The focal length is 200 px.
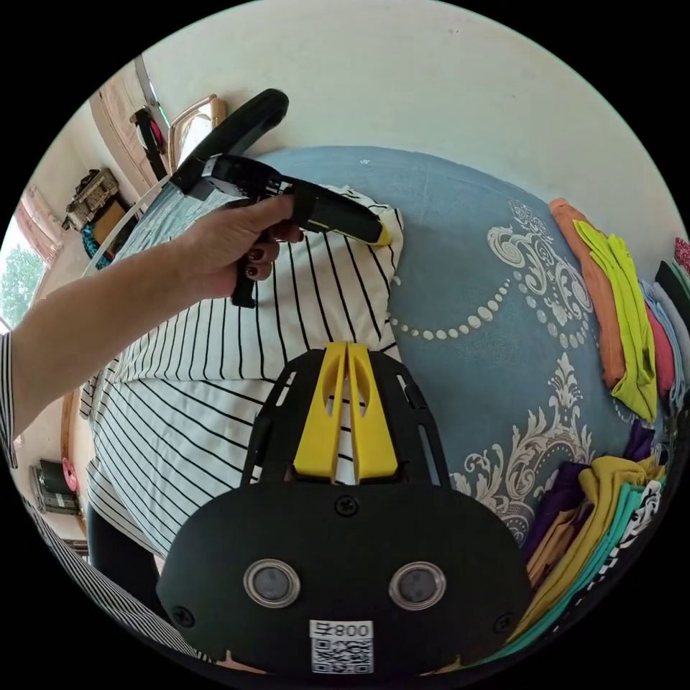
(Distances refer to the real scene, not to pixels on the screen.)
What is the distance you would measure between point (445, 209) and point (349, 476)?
0.40m

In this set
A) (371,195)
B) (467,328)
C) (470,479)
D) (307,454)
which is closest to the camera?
(307,454)

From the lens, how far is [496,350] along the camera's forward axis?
19.1 cm

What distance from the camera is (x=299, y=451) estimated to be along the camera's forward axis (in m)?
0.06

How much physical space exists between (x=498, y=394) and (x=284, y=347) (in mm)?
234

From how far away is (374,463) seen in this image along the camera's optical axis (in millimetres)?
61

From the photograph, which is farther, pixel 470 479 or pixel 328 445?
pixel 470 479

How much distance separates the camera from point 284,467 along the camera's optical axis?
5.8 cm

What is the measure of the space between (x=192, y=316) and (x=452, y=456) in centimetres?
36.6

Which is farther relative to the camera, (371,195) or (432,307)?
(371,195)

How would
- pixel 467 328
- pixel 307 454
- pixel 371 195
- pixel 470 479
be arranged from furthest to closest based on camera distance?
pixel 371 195, pixel 467 328, pixel 470 479, pixel 307 454

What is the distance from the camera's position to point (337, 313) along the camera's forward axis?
21.3 centimetres

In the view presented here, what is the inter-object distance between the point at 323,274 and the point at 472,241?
0.751 ft

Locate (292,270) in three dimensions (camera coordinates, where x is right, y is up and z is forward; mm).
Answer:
(-70, 105, 243)

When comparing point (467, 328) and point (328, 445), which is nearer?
point (328, 445)

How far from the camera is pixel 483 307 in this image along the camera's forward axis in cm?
20.9

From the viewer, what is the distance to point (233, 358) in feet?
0.69

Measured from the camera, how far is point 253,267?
0.548 ft

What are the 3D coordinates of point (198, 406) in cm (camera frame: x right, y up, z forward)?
(-17.7, -6.4, 19.6)

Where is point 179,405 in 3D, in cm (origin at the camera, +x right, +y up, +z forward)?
(-21.3, -6.7, 19.8)

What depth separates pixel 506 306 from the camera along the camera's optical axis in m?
0.21

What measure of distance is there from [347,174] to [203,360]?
44.0 cm
